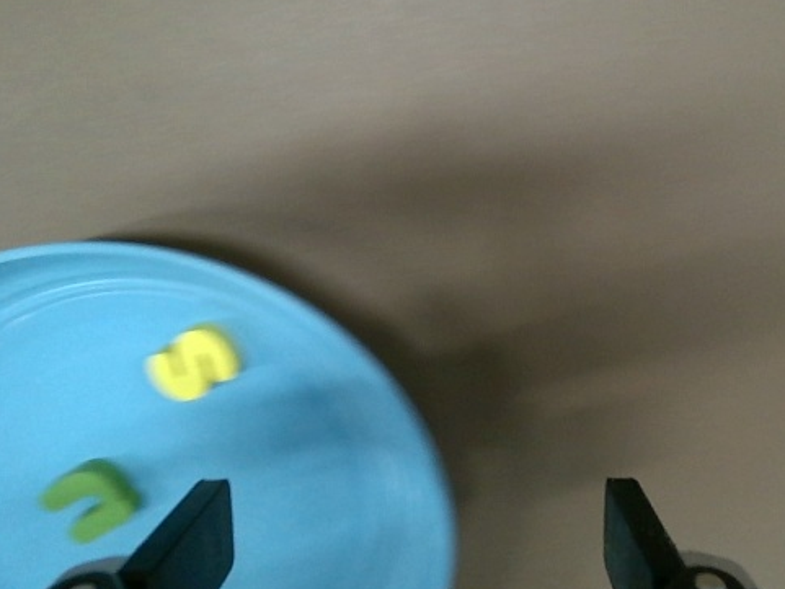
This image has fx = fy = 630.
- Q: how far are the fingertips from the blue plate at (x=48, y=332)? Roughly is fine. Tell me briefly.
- Approximately 127 mm.
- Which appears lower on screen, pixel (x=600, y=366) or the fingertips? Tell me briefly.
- The fingertips are lower in the picture.
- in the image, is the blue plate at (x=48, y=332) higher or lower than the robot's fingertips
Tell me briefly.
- In the image, the blue plate at (x=48, y=332) appears higher than the robot's fingertips.
